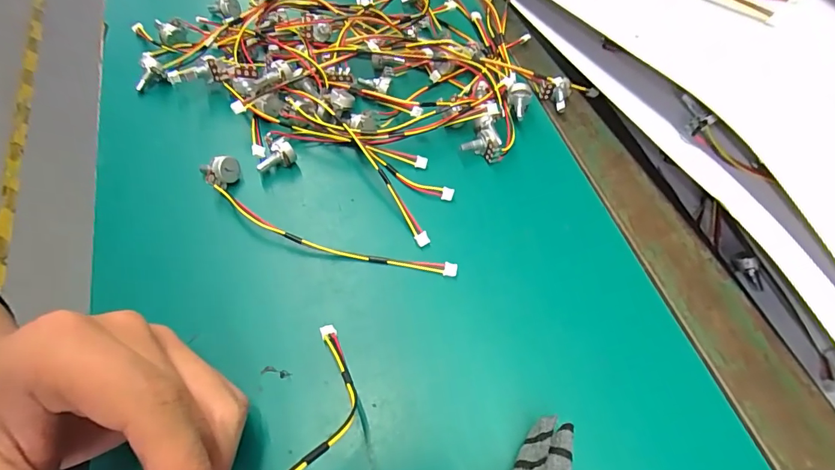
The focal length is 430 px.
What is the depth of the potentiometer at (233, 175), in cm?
25.0
